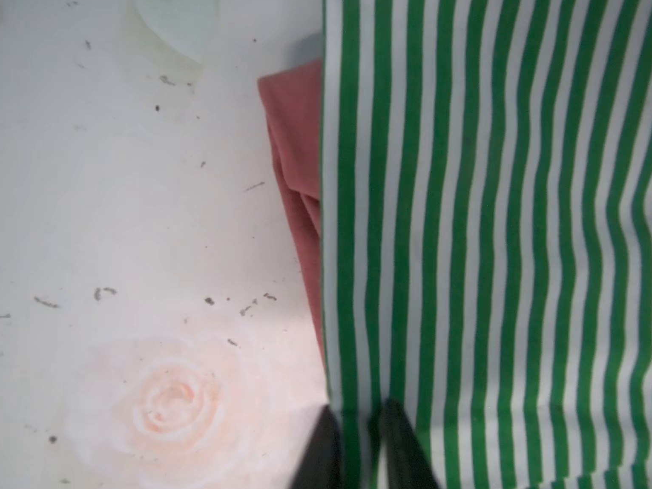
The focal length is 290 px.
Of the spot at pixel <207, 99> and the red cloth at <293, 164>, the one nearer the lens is the red cloth at <293, 164>.
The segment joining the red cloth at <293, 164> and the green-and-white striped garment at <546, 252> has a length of 98 mm.
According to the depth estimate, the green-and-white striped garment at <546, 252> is 99 mm from the camera.
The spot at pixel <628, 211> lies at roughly 95 mm from the camera.
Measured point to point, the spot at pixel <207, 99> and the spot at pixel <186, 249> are 60 mm apart.
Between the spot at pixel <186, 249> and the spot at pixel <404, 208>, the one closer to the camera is the spot at pixel <404, 208>.
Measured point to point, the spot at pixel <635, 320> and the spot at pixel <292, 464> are 155 mm apart.
